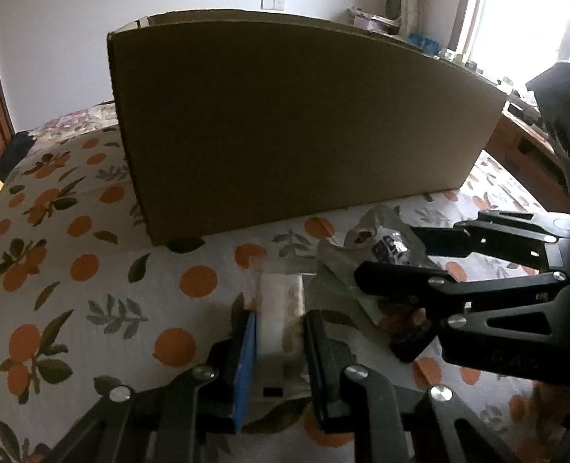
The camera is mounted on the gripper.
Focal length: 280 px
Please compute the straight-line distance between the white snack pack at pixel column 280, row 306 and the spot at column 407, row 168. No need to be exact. approximately 15 centimeters
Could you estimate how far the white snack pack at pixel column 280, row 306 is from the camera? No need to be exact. approximately 12 centimeters
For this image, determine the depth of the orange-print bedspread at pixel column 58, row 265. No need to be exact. approximately 13 centimeters
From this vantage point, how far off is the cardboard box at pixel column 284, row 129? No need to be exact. approximately 13 centimeters
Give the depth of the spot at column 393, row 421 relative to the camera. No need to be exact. approximately 5 centimeters
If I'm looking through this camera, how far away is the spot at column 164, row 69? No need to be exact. approximately 9 centimeters
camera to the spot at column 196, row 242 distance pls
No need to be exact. approximately 16 centimeters
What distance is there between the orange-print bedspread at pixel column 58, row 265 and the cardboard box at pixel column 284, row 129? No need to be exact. approximately 16 centimeters
